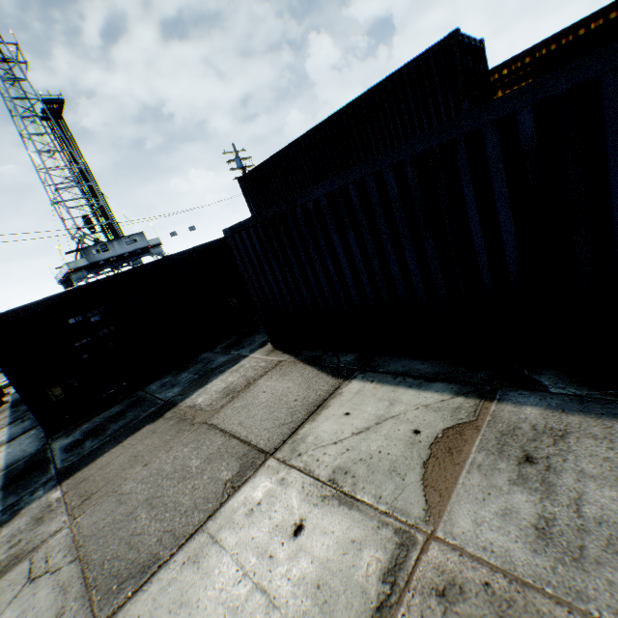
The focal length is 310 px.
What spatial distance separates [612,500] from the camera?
2225 mm

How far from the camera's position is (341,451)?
3.60m

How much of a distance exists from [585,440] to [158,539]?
4.31 metres

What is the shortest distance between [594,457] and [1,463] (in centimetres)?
1033

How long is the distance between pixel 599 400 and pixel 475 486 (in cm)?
159

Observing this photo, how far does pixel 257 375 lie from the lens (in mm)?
6438

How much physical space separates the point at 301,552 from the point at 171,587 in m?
1.25

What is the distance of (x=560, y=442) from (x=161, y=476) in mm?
4762

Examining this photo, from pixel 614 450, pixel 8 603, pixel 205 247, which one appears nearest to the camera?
pixel 614 450

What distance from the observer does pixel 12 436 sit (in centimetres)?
830

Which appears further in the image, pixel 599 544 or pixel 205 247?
pixel 205 247

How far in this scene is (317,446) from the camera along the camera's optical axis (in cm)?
382

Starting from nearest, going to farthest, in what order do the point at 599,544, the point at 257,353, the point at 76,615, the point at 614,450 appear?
the point at 599,544 → the point at 614,450 → the point at 76,615 → the point at 257,353

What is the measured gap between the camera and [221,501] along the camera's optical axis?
353cm

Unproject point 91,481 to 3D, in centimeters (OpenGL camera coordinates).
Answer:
(-344, -273, -489)

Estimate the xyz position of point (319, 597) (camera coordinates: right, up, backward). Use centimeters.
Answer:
(8, -215, -231)

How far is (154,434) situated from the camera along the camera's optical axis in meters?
5.62

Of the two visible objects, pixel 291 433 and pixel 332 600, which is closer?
pixel 332 600

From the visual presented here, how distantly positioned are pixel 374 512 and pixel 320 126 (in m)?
13.9

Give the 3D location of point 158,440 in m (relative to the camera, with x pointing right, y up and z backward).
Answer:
(-2.59, -2.27, -5.33)

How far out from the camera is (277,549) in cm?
276

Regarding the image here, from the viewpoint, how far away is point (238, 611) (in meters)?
2.41

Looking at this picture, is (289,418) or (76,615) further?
(289,418)
